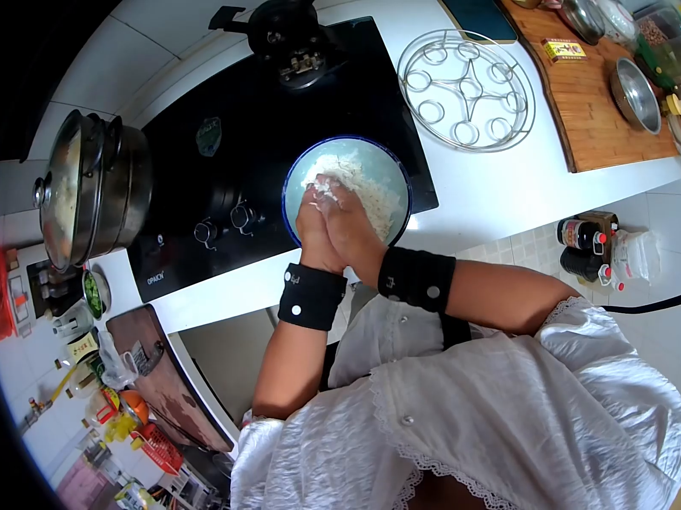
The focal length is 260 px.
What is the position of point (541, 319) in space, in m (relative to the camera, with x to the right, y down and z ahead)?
(0.175, 0.058, 0.176)

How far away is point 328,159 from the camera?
376 mm

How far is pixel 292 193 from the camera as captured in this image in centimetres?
38.2

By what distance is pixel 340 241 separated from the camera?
0.824ft

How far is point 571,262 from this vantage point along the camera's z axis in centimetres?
100.8

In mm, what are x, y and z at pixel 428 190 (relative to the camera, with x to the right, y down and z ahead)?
(145, -110, 410)

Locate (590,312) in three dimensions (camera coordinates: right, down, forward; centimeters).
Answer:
(19.5, 4.6, 13.3)

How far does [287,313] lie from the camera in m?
0.258

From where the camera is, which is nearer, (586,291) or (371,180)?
(371,180)

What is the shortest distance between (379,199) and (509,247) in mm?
1100

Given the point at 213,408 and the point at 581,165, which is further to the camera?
the point at 213,408

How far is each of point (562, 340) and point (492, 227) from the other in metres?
0.320

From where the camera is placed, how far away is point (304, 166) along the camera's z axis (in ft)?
1.217

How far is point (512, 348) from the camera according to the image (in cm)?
16.3

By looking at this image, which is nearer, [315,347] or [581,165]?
[315,347]

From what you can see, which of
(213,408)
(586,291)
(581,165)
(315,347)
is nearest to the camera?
(315,347)

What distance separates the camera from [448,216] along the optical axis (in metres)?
0.419

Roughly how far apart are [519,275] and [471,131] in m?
0.320

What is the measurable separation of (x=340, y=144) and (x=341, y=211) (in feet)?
0.470

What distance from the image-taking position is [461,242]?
42.5 cm

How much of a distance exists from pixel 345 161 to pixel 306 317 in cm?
24.3

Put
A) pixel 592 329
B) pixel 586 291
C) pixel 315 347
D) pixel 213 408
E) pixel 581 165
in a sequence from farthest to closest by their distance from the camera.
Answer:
1. pixel 586 291
2. pixel 213 408
3. pixel 581 165
4. pixel 315 347
5. pixel 592 329

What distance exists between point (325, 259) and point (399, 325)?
110mm
